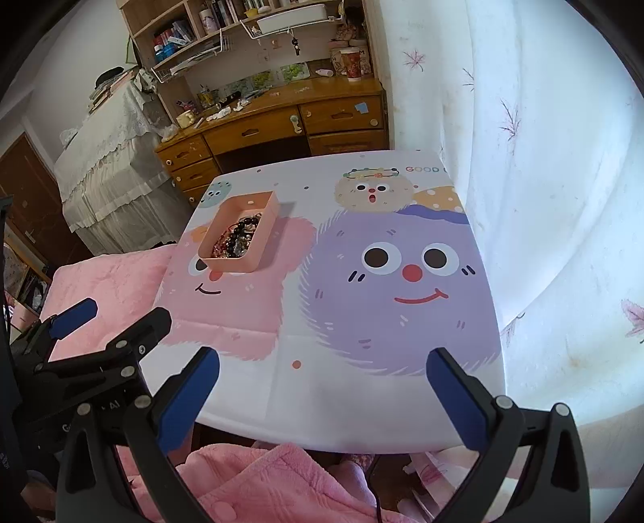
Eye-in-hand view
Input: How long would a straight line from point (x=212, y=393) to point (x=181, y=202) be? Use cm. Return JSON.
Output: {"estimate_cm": 141.6}
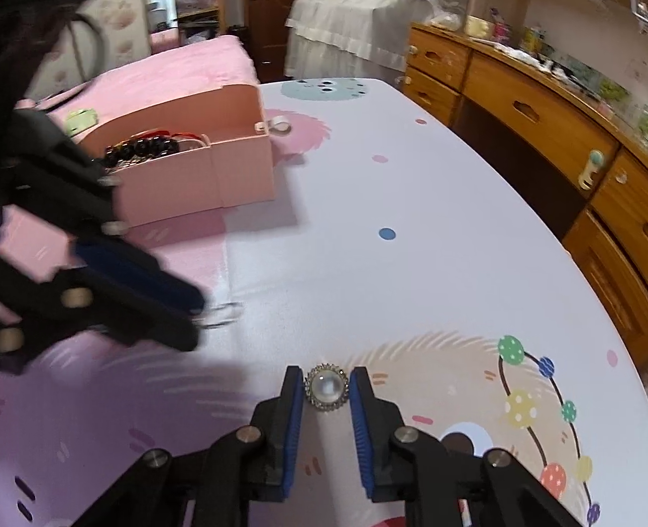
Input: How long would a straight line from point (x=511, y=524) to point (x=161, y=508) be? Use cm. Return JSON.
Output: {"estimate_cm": 7.7}
